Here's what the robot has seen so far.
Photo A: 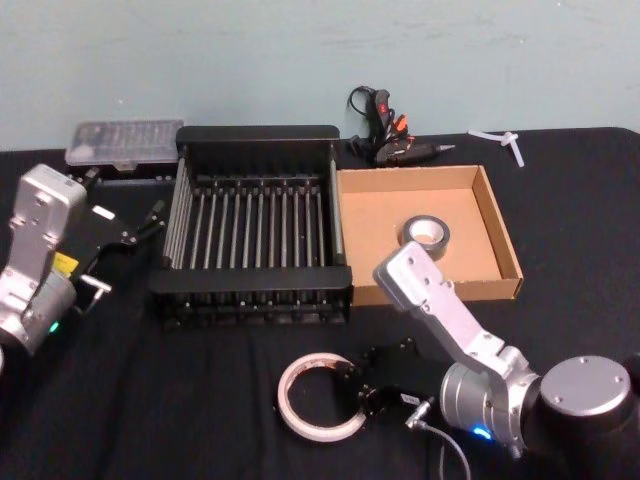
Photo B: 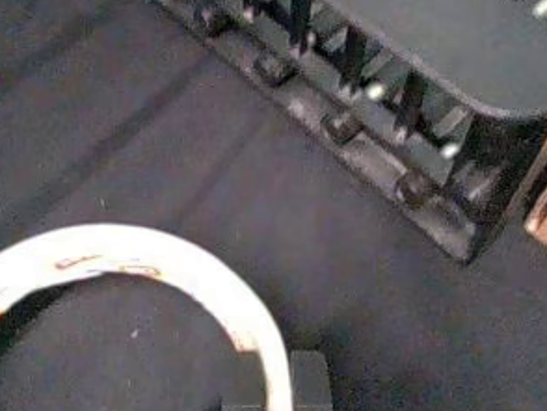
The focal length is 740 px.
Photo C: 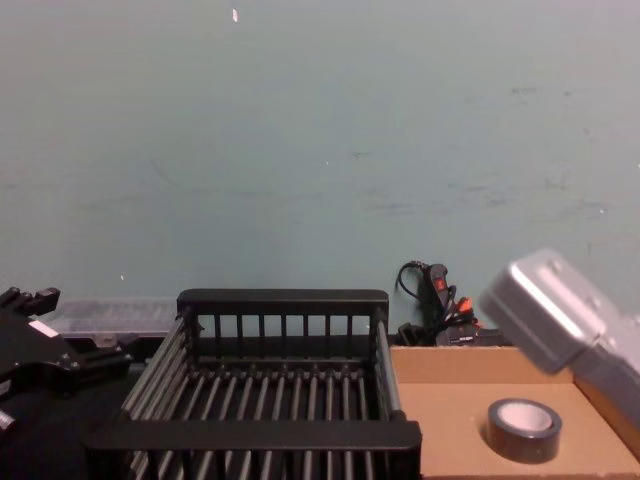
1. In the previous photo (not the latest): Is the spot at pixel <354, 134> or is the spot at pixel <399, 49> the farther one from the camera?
spot at pixel <354, 134>
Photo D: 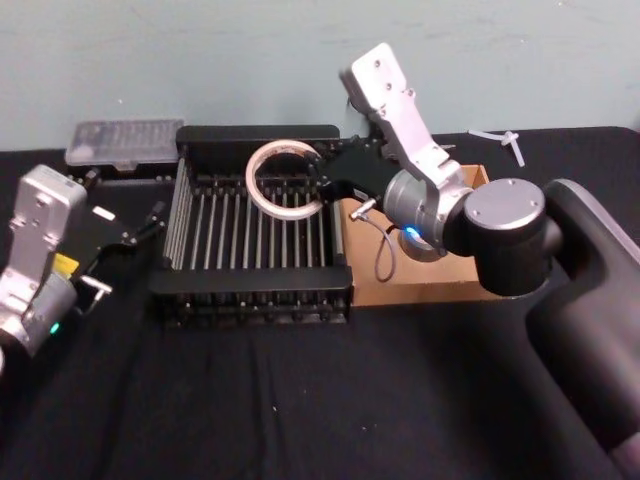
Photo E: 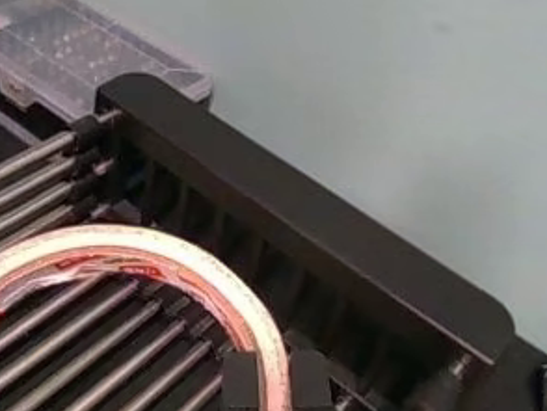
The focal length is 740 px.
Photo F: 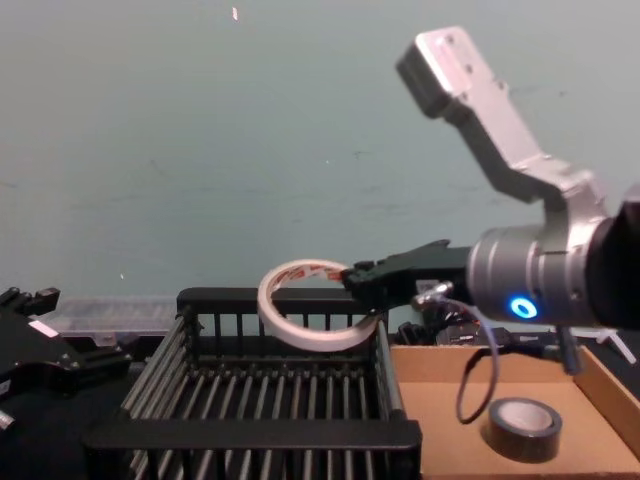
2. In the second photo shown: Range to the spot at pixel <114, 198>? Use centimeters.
23.7
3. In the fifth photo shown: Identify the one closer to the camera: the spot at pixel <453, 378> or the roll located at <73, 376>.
spot at pixel <453, 378>
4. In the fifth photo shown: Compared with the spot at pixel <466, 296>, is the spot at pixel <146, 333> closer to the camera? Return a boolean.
false
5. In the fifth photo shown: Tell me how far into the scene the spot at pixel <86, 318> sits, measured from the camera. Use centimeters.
34.1
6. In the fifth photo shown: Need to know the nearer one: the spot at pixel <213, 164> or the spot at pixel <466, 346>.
spot at pixel <466, 346>
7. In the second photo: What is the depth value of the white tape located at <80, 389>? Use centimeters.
20.6
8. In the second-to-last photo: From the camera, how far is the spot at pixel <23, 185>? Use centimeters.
32.9
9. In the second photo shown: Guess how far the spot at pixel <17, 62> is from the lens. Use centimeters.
26.5
